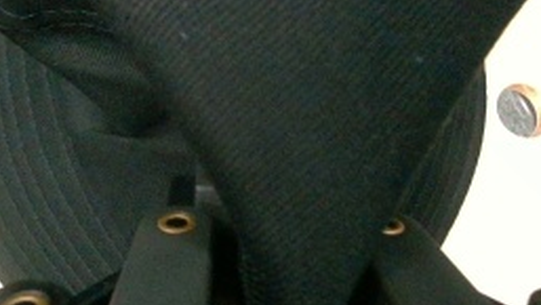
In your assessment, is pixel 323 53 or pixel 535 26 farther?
pixel 535 26

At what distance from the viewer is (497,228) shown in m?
0.410

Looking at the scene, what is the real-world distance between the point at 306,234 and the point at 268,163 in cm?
1.1

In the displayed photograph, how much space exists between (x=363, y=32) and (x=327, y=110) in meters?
0.011

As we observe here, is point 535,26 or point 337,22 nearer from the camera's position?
point 337,22

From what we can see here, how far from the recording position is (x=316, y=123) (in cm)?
6.2

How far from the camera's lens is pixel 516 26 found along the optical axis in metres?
0.451

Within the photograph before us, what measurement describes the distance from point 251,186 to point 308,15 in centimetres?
2.4

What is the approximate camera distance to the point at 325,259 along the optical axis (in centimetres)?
6.5

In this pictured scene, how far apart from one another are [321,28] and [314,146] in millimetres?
15

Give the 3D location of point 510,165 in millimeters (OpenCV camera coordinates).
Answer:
(203, 10, 423)

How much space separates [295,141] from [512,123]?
16.66 inches

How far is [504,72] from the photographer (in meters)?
0.439

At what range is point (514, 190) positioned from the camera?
0.419 m

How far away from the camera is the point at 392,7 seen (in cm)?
6.1

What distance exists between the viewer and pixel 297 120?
6.1 cm

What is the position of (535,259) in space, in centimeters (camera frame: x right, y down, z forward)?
(21.5, 8.7, 41.0)

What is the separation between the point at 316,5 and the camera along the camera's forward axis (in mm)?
60

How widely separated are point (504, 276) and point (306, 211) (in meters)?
0.396

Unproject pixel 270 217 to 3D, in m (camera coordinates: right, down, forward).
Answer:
(0.000, 0.009, 0.063)
